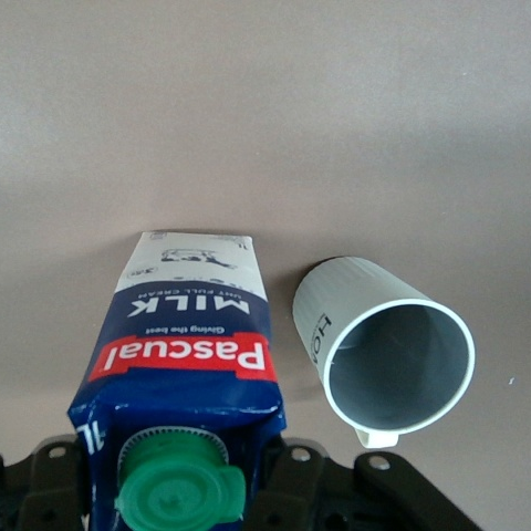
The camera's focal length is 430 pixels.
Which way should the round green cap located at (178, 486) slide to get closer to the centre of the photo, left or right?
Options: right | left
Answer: right
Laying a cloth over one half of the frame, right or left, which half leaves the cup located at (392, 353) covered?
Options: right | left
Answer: right
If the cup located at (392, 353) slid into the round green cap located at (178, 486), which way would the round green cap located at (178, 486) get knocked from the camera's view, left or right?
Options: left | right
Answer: left
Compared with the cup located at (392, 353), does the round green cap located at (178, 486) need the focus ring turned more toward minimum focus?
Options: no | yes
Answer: yes
